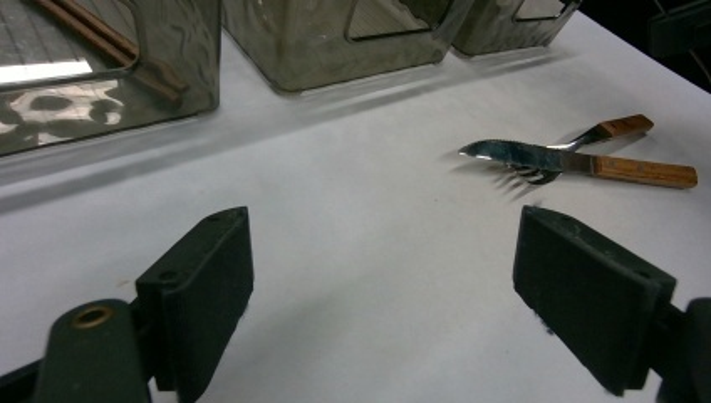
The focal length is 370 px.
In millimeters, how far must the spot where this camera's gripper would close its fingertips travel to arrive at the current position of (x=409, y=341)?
54

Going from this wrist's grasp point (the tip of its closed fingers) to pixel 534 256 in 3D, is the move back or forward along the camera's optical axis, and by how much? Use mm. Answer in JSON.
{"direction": "back", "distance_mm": 23}

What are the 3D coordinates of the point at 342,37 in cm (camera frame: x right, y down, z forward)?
(-0.7, -8.9, 19.6)

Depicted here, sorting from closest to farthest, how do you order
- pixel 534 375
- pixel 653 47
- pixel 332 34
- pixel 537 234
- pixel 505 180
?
pixel 537 234 → pixel 534 375 → pixel 332 34 → pixel 505 180 → pixel 653 47

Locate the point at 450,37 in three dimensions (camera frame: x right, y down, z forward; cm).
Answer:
(6.8, -11.8, 26.1)

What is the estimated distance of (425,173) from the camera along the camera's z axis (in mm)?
201

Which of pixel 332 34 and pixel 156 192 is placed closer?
pixel 156 192

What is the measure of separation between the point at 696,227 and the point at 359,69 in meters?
0.25

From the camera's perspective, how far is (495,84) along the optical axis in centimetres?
29.1

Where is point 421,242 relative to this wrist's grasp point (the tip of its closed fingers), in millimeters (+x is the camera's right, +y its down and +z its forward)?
(22, 12, 58)

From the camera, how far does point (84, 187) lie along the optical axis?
14.0 cm

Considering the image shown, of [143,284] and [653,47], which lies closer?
[143,284]

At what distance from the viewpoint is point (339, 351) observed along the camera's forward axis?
130mm

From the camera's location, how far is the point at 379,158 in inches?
7.81

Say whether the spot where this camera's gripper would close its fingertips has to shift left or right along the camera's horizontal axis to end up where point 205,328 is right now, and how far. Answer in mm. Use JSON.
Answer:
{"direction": "left", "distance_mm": 38}

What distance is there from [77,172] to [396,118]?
16.3cm

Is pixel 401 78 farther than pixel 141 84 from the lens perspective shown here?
Yes

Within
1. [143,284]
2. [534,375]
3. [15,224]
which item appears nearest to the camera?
[143,284]

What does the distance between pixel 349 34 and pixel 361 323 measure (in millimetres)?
149

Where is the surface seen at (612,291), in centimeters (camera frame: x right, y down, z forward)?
(4.9, 1.7, 6.9)

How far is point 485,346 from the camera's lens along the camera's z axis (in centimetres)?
14.7

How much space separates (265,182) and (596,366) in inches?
5.37

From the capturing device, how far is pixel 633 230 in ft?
0.73

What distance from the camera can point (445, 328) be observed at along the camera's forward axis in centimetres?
14.7

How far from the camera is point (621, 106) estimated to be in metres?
0.34

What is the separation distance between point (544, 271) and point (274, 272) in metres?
0.10

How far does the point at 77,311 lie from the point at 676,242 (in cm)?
30.1
